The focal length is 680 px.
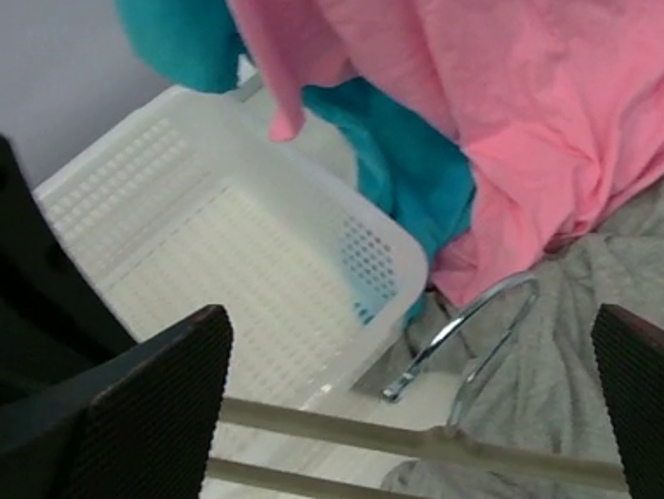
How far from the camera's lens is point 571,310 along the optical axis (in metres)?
0.505

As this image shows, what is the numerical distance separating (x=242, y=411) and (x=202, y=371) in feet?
0.307

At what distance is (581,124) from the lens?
53.9cm

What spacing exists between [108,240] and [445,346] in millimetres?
352

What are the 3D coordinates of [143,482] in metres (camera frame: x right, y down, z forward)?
(-0.028, 0.035, 0.108)

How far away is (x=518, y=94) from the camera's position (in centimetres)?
56.0

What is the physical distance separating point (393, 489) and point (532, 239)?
0.211m

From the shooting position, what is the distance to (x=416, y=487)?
0.455 meters

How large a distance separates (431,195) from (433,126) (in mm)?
62

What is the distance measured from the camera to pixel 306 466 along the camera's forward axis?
534mm

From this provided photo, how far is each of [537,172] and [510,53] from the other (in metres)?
0.104

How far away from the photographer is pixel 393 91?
54.8cm

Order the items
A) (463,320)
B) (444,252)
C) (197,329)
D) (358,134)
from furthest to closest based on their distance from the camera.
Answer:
(358,134) > (444,252) > (463,320) > (197,329)

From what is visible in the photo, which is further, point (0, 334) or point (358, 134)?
point (358, 134)

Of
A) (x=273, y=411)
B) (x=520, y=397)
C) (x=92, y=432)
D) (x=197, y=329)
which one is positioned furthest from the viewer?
(x=520, y=397)

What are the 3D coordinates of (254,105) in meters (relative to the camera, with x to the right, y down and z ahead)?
(-0.074, -0.141, 0.676)

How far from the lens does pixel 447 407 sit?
20.56 inches

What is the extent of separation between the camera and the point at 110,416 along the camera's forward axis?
0.096 m

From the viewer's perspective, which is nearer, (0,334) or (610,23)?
(0,334)

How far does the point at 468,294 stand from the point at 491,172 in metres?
0.106

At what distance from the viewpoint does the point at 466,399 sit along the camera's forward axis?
500 millimetres

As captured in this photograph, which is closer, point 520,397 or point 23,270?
point 23,270

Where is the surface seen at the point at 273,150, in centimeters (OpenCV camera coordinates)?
(-4.7, -8.3, 57.6)
